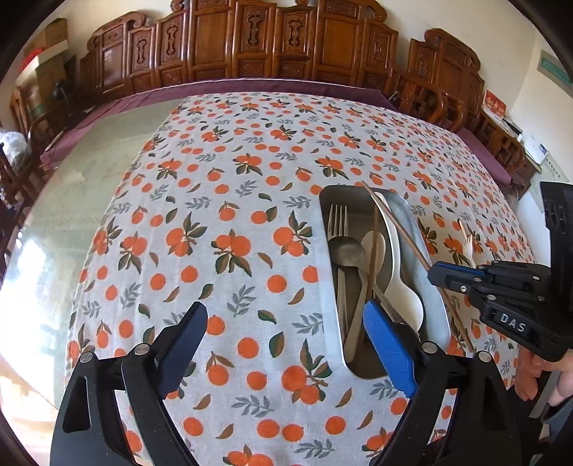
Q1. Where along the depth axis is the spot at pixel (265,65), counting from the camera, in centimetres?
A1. The camera is 90.4cm from the spot at pixel (265,65).

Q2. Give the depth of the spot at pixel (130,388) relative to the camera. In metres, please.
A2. 0.048m.

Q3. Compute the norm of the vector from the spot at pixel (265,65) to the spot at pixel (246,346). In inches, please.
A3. Around 50.6in, point to point.

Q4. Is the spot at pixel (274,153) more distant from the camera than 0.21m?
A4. yep

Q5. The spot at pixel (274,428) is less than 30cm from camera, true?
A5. yep

